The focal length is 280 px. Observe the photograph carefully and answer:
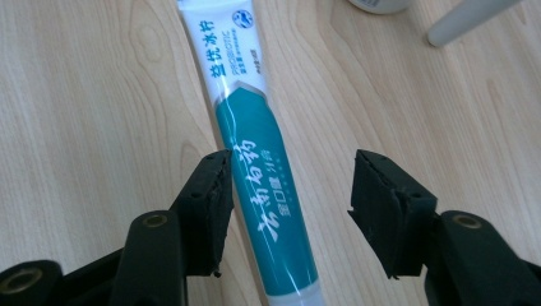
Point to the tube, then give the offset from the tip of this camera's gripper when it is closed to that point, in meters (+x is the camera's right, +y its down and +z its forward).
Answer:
(251, 158), offset (-0.018, -0.003, 0.033)

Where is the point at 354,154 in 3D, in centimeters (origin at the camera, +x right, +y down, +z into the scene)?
(5.5, 0.1, 18.0)

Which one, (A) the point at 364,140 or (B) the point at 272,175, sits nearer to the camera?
(B) the point at 272,175

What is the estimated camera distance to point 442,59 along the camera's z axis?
202 millimetres

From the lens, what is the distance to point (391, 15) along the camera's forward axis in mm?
200

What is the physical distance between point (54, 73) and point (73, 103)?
21mm

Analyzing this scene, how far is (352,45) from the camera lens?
19.1cm

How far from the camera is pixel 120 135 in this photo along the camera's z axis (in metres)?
0.158

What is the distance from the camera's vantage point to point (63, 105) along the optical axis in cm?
15.5

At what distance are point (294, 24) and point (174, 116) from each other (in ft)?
0.327

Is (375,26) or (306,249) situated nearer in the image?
(306,249)

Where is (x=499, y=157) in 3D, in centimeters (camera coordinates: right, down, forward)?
(16.6, 0.3, 19.9)

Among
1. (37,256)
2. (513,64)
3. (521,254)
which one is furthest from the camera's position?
(513,64)

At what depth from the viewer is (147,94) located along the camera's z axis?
0.164m

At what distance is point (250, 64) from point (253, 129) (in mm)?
40

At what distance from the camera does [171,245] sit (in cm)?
5.8

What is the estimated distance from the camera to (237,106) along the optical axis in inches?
5.91

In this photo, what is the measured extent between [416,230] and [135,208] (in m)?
0.140
